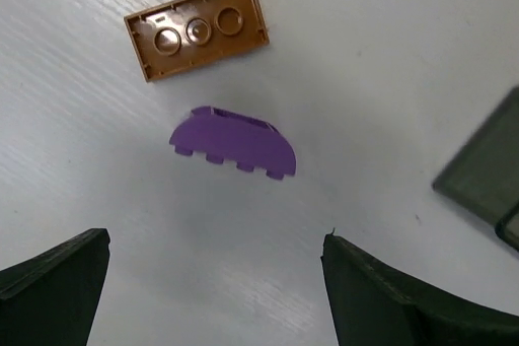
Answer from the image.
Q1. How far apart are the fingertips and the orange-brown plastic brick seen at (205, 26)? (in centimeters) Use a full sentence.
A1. The orange-brown plastic brick seen at (205, 26) lies roughly 10.8 centimeters from the fingertips.

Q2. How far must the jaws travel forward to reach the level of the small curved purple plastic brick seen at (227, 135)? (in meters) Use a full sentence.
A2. The forward distance from the fingertips along the gripper's axis to the small curved purple plastic brick seen at (227, 135) is 0.060 meters.

